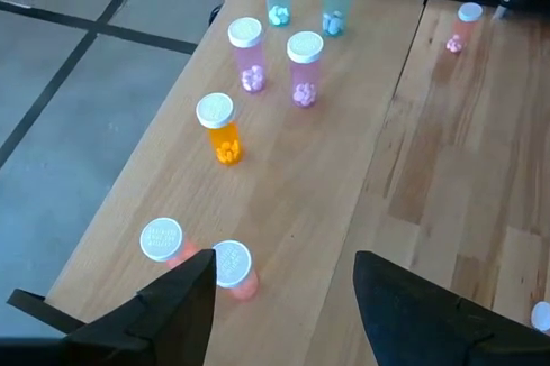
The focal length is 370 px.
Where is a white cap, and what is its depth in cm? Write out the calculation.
Location: (305, 45)
Endpoints: (287, 47), (322, 47)
Span in the image = 322 - 287 = 35 px
Actual span: about 2.5 cm
Distance = focal length * actual span / span in the image = 370 * 2.5 / 35 = 26.4 cm
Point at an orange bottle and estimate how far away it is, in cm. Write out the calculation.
Location: (215, 107)
Endpoints: (208, 132), (237, 126)
Span in the image = sqrt((237 - 208)^2 + (132 - 126)^2) = 30 px
Actual span: about 2.1 cm
Distance = focal length * actual span / span in the image = 370 * 2.1 / 30 = 25.9 cm
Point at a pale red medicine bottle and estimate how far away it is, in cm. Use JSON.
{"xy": [237, 278], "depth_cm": 20.3}
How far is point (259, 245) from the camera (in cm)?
27.1
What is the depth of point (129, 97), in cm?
163.5
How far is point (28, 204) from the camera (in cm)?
146.7
